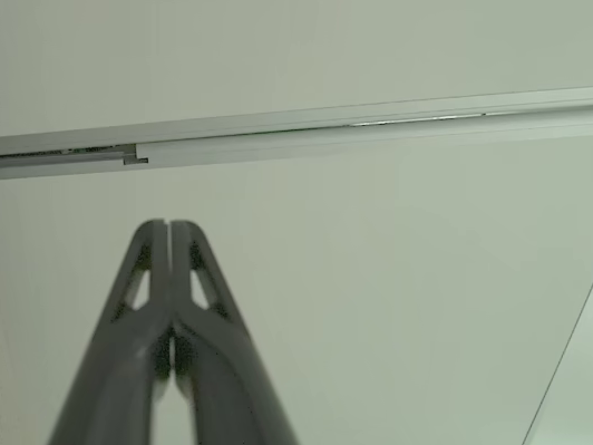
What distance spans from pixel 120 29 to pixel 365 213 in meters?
0.379

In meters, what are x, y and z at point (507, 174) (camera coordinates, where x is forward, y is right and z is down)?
(0.748, 0.260, -0.061)

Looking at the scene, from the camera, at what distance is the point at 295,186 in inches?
27.06

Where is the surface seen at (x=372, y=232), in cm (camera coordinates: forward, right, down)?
(74.7, 9.6, 1.3)

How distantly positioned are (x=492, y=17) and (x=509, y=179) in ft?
0.713

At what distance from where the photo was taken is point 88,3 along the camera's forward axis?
501 mm

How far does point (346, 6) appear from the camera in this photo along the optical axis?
57.1 centimetres

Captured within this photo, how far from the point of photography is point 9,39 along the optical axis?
503 mm

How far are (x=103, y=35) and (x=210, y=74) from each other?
4.70 inches

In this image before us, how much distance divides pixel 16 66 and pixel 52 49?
46 mm

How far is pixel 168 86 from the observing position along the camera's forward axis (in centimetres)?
56.9

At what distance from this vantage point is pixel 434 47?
0.621 metres

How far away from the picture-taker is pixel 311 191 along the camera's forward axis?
694 mm

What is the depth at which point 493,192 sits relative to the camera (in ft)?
2.477

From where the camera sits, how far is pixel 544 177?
29.94 inches

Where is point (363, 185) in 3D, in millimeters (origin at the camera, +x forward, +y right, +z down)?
(706, 81, -46)
